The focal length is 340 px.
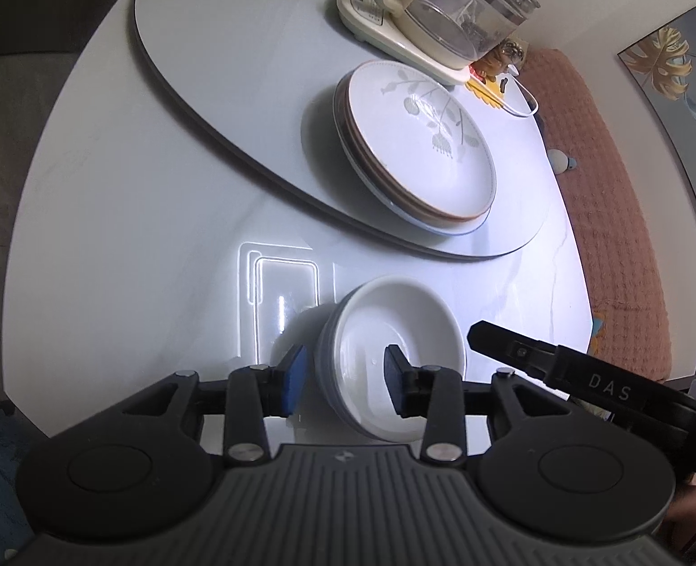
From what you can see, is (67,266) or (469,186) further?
(469,186)

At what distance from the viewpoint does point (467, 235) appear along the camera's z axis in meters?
0.353

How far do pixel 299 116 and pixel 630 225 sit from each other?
1.625 meters

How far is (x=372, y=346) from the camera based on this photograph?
0.209 metres

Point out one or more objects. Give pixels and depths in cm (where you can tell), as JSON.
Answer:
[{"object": "glass pot", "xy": [436, 32]}, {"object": "grey turntable", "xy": [256, 126], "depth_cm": 26.0}, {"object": "clear plastic tray", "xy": [283, 301]}]

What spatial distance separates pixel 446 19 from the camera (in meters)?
0.317

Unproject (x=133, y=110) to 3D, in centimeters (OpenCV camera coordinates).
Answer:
(-18.8, -15.1, 22.4)

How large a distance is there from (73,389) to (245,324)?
0.458 feet

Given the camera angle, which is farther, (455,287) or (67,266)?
(455,287)

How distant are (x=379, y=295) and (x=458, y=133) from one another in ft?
0.792

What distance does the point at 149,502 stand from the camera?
0.137 ft

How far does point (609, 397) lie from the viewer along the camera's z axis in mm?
111

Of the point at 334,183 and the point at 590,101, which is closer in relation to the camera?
the point at 334,183

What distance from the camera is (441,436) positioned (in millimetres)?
67

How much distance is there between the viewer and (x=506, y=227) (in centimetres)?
40.4

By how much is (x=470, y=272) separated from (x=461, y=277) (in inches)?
0.74

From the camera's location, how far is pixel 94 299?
7.33 inches

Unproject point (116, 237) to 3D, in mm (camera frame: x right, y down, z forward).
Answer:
(-167, -32, 202)
